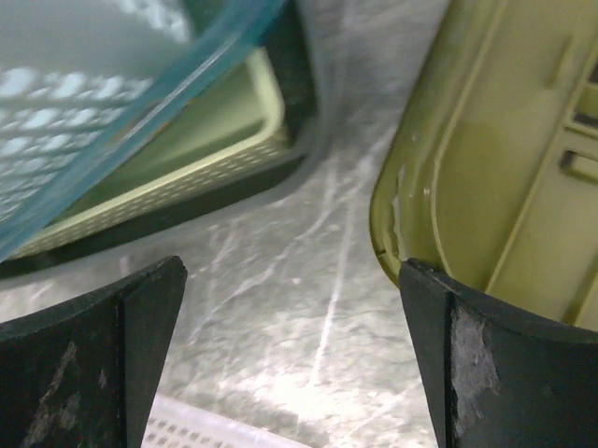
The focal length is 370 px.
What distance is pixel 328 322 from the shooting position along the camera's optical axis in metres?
0.299

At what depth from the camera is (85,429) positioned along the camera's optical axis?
0.265 ft

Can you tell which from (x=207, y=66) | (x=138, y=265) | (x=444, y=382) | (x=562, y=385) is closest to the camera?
(x=562, y=385)

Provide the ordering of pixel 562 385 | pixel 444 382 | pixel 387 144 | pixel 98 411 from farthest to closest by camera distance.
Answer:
pixel 387 144
pixel 444 382
pixel 98 411
pixel 562 385

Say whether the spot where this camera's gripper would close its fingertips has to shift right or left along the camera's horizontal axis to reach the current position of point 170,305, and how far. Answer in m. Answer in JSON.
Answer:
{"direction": "left", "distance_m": 0.046}

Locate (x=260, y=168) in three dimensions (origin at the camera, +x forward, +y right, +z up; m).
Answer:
(0.306, -0.038, 0.044)

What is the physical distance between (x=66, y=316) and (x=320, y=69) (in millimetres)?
213

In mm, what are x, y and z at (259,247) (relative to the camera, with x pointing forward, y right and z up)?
(313, -40, -22)

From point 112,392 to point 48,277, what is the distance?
0.965 feet

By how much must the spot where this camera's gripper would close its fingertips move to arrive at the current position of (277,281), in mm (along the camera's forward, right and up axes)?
(159, -21, -34)

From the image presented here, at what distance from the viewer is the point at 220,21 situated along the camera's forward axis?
143mm

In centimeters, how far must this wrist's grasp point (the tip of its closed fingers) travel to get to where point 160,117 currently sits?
9.2

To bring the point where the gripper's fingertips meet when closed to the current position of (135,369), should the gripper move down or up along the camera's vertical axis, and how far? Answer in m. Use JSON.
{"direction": "down", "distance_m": 0.025}

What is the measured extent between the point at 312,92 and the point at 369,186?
0.283ft

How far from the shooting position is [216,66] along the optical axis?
15.3 cm

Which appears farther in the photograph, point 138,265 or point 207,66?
point 138,265

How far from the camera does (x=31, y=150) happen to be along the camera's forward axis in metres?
0.167

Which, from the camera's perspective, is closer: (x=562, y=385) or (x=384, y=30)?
(x=562, y=385)

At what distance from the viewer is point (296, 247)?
30.6 cm

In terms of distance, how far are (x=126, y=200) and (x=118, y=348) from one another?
0.176 metres

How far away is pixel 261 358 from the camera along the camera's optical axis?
310mm

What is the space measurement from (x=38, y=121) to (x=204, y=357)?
0.234 metres

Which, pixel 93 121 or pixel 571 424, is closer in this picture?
pixel 571 424

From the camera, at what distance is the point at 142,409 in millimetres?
109

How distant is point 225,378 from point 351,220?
0.174 m

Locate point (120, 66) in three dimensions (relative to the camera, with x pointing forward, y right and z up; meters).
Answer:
(0.163, -0.083, 0.069)

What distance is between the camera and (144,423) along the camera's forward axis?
0.365 ft
